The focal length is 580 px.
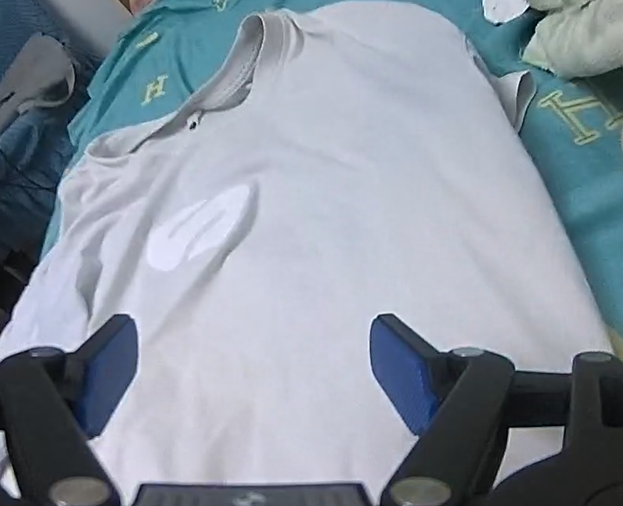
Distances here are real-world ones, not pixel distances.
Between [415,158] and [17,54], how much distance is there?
129.1 centimetres

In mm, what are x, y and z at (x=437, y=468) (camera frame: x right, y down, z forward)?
(16, 26, 67)

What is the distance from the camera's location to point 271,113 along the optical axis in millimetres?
448

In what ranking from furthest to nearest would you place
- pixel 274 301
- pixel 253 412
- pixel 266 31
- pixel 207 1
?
pixel 207 1 > pixel 266 31 > pixel 274 301 > pixel 253 412

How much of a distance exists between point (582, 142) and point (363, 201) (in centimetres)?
13.4

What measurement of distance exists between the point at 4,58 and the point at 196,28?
0.823 meters

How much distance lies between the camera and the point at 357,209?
0.335 meters

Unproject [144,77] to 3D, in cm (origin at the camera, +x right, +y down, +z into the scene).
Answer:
(-22.3, -23.5, 73.5)

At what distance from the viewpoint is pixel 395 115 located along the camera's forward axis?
14.03 inches

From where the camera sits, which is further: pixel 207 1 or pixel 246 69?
pixel 207 1

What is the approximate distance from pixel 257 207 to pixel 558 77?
216 millimetres

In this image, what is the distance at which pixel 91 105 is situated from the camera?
0.808m

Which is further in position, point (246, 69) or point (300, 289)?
point (246, 69)

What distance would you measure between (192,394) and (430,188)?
0.172 m

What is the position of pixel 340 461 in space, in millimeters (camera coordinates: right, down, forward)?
(14, 95, 256)

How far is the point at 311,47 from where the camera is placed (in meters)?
0.465

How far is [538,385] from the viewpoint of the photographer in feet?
0.304

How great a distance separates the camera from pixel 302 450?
266 millimetres

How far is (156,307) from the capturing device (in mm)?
380

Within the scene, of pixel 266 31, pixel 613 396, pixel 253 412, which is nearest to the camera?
pixel 613 396

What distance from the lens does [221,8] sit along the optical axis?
2.379 ft

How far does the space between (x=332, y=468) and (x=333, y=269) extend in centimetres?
11.2

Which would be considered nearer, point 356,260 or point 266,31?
point 356,260
